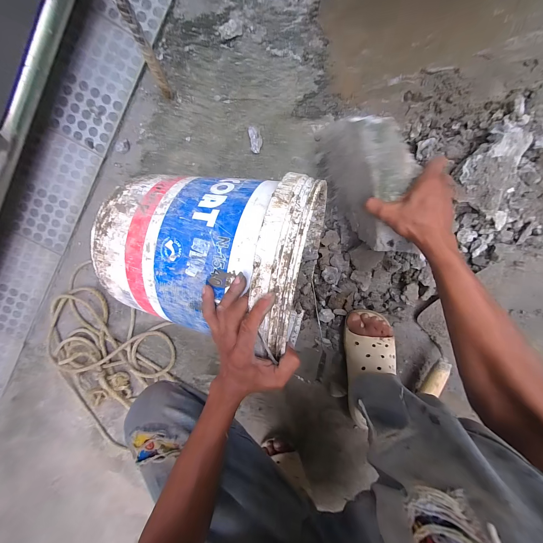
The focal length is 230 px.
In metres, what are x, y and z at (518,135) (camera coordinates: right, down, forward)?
(0.436, -0.240, 0.407)

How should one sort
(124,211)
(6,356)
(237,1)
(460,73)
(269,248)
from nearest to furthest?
(269,248), (124,211), (460,73), (237,1), (6,356)

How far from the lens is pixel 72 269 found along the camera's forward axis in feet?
2.117

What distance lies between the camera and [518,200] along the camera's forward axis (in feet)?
1.446

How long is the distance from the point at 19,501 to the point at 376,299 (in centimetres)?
131.6

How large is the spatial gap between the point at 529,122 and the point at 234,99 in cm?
61.8

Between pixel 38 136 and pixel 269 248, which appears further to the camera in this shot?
pixel 38 136

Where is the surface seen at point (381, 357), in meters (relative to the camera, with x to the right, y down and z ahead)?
(0.230, 0.178, 0.481)

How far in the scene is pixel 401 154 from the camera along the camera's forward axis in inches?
13.81

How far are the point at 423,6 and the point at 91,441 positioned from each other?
1.364 metres

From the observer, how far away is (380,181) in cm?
36.5

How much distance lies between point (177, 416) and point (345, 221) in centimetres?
49.1

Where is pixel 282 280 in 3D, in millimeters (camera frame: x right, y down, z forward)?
(12, 11, 263)

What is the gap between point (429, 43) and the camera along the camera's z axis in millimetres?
489

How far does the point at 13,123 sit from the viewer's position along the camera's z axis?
48.7 centimetres

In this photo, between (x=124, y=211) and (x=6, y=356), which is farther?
(x=6, y=356)

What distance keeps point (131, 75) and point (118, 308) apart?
60.5 centimetres

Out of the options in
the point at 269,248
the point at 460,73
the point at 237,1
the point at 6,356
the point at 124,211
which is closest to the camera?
the point at 269,248

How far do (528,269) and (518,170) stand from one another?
211 millimetres

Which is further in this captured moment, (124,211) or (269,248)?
(124,211)

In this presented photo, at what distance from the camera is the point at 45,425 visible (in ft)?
2.428

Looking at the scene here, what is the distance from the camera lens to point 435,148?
0.469 meters

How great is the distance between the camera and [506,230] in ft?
1.531
